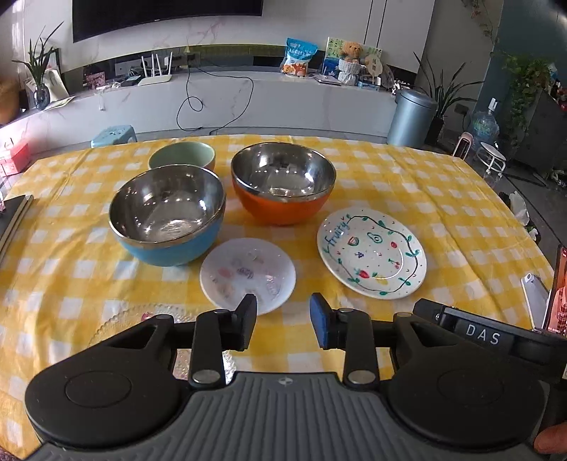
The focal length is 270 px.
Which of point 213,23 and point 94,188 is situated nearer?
point 94,188

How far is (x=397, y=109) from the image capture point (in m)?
1.350

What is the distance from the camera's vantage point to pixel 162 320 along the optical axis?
8.7 centimetres

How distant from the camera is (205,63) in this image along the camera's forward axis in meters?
1.304

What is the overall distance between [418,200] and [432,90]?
5.483ft

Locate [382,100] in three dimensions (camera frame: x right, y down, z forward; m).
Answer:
(0.604, -0.838, 1.394)

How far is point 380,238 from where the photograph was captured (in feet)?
1.060

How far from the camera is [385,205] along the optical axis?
384 millimetres

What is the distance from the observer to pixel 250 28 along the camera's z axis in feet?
3.848

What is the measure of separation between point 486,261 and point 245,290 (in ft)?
1.184

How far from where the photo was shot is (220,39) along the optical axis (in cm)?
120.0

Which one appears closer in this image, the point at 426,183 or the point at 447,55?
the point at 426,183

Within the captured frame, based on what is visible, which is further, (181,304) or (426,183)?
(426,183)

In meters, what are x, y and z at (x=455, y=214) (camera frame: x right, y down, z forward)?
(0.303, -0.040, 0.398)

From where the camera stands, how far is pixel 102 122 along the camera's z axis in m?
1.167

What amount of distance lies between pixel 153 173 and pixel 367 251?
264mm

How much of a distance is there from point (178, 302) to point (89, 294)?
0.353 feet
